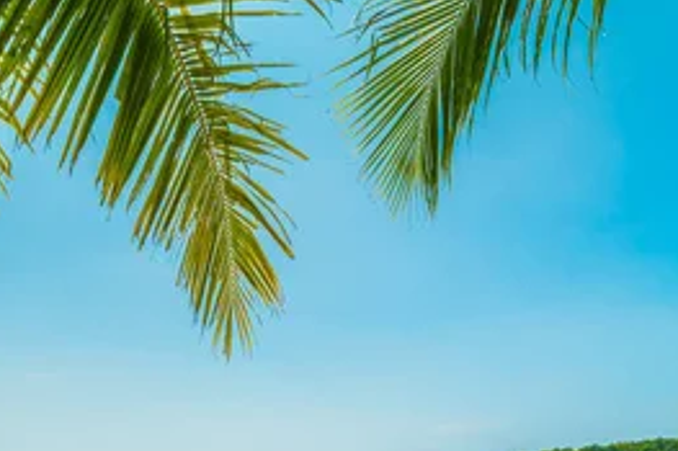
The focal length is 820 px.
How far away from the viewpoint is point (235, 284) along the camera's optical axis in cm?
288

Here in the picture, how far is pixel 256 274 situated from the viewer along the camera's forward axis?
288 cm

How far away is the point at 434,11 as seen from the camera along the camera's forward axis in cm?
221

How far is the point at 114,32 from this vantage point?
1.66 meters

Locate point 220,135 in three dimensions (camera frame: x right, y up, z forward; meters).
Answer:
(-0.33, 0.24, 2.24)

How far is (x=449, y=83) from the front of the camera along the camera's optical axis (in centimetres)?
228

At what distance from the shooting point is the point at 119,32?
5.47ft

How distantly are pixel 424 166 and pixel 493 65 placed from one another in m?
0.52

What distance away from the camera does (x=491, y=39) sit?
2.09 meters

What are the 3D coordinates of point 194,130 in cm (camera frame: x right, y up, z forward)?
(-39, 25, 217)

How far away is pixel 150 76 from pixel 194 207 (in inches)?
25.7

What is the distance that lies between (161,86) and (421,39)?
75 cm

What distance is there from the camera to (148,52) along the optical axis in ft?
5.79

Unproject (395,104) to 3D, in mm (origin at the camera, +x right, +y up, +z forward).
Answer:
(157, 353, 2502)

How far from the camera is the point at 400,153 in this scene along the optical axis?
2.64 m
